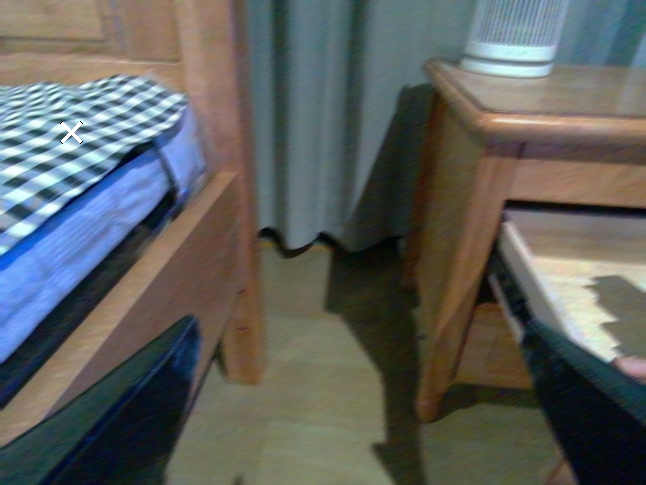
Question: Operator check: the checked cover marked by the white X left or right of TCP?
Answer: Left.

